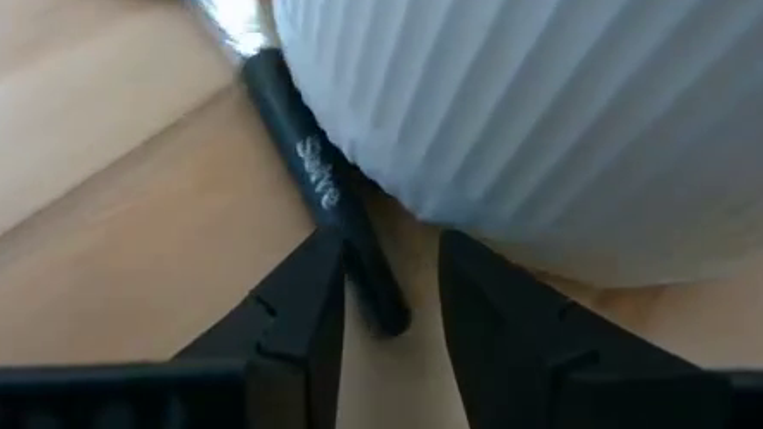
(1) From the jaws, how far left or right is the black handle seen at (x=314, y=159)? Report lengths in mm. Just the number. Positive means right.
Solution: -18
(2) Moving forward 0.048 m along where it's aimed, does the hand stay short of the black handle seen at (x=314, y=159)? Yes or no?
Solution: No
